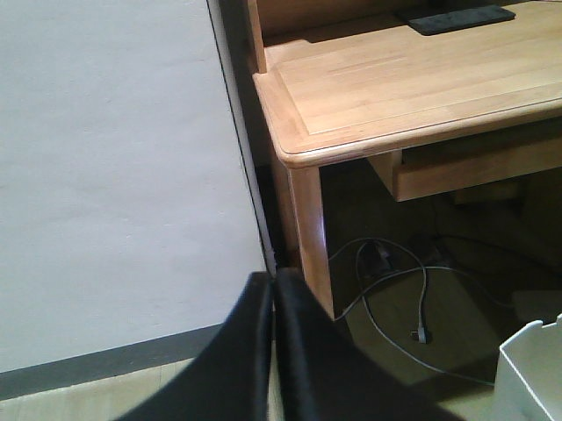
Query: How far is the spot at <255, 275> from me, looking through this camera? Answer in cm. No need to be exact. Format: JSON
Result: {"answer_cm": 11}
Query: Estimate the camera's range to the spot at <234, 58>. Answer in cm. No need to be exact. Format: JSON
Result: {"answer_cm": 83}
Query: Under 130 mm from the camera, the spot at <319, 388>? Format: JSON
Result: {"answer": true}
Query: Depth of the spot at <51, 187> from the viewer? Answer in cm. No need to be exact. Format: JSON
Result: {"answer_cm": 84}
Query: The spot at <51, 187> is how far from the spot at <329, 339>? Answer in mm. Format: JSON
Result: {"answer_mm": 876}
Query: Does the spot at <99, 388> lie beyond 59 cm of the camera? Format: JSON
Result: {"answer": true}
